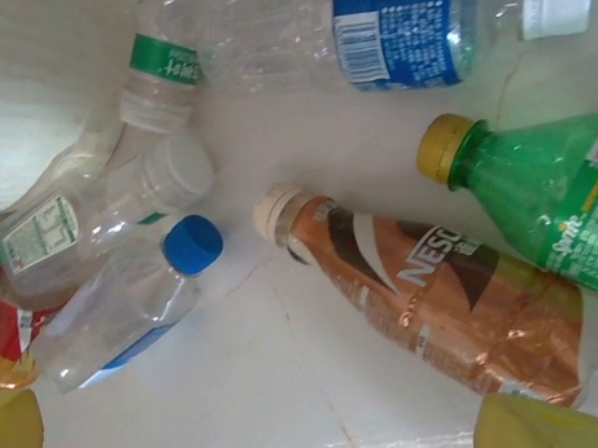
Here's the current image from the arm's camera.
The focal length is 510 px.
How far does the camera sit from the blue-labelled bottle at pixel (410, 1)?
Approximately 191mm
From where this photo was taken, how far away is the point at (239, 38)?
Approximately 234mm
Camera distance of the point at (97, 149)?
Approximately 330mm
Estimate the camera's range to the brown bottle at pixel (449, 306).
Approximately 200mm
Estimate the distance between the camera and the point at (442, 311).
Approximately 200mm
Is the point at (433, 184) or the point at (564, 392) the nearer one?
The point at (564, 392)
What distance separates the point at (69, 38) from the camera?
Approximately 280mm
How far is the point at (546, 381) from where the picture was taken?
Approximately 181mm
